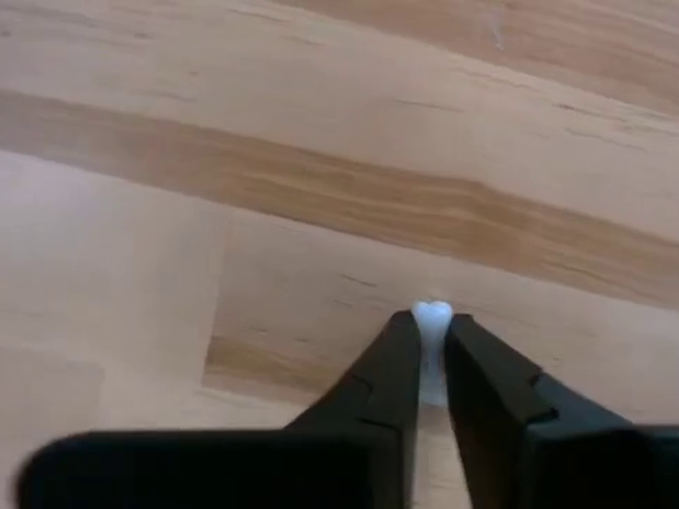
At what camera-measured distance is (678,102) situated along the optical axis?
0.294 feet

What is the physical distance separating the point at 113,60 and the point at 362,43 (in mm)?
49

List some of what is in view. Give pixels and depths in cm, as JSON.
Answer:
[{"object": "light wooden counter", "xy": [143, 255], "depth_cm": 10.2}]

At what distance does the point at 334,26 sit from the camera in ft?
0.298

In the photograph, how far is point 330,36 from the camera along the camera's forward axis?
3.59 inches

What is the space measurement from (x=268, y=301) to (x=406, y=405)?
0.046m

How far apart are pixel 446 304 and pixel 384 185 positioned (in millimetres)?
30

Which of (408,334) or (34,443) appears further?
(34,443)

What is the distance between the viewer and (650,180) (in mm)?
93

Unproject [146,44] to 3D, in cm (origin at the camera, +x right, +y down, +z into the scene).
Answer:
(-3.7, -4.1, 9.3)

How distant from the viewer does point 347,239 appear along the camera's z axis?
9.9cm

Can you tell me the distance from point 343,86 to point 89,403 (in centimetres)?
8.9

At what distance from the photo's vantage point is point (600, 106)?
9.1cm

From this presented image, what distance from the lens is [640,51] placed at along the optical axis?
8.8cm

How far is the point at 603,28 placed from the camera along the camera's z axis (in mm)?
88

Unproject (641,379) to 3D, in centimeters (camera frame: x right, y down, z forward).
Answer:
(7.3, 3.0, 10.2)
